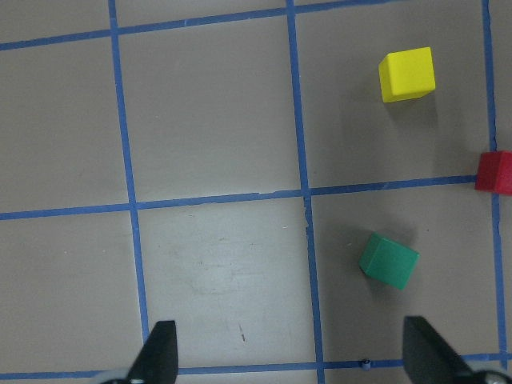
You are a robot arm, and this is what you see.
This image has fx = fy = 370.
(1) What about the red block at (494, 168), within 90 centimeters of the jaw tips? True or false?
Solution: true
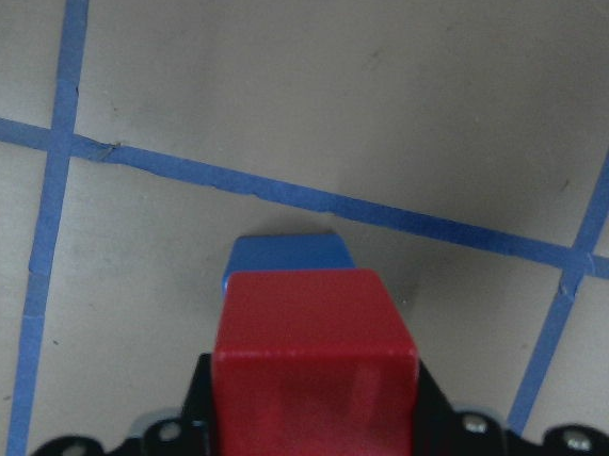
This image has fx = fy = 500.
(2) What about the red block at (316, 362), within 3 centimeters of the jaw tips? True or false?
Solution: false
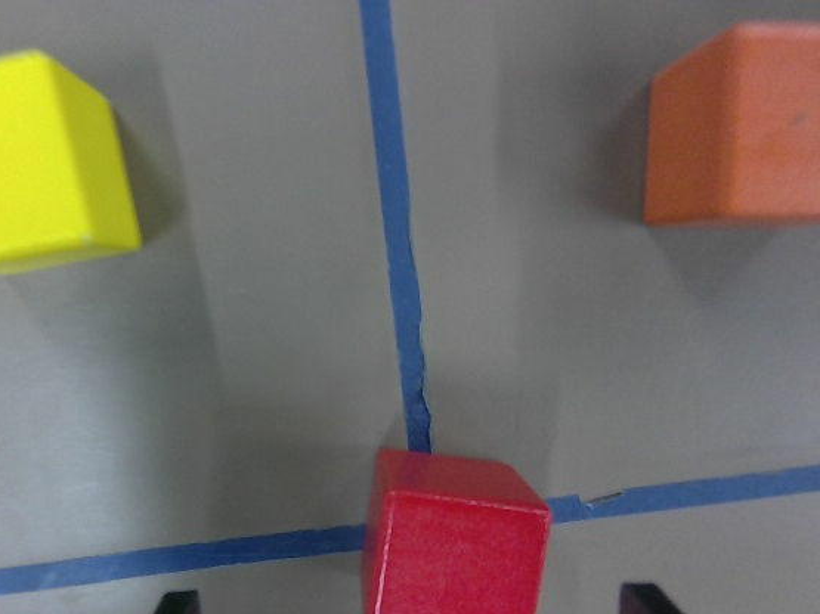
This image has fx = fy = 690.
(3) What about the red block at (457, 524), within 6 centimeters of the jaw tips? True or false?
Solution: true
